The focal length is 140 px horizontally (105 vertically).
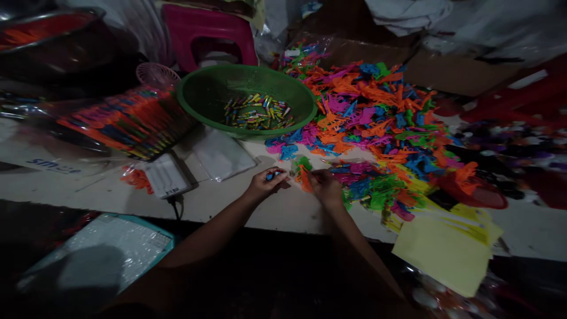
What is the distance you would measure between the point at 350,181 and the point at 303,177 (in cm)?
13.5

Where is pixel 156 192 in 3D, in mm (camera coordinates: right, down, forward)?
(-276, 100, 320)

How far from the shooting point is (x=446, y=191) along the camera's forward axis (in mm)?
416

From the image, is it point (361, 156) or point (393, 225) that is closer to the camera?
point (393, 225)

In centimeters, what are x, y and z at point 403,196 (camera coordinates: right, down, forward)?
(35.0, 13.3, 38.7)

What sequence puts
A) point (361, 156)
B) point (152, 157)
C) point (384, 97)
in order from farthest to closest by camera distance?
point (361, 156) → point (384, 97) → point (152, 157)

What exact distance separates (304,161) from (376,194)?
222mm

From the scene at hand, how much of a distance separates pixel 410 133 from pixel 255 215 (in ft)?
1.738

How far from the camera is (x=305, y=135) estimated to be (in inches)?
18.06

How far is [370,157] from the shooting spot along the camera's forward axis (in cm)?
48.5

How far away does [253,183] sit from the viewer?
323 mm

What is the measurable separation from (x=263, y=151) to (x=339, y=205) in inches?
11.00

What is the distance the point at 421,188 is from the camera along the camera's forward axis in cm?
43.0

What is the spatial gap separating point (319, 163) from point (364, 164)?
136 millimetres

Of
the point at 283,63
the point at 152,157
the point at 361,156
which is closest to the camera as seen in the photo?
the point at 152,157

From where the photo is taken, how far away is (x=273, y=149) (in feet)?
1.435

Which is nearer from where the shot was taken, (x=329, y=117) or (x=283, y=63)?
(x=329, y=117)

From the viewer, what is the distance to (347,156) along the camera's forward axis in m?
0.469

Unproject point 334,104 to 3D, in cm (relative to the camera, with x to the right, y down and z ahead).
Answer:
(17.9, -22.7, 43.6)

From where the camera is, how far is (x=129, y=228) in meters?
0.435

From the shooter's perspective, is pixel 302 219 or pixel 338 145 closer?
pixel 302 219

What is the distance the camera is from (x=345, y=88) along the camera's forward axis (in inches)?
16.34

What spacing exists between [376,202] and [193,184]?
479mm
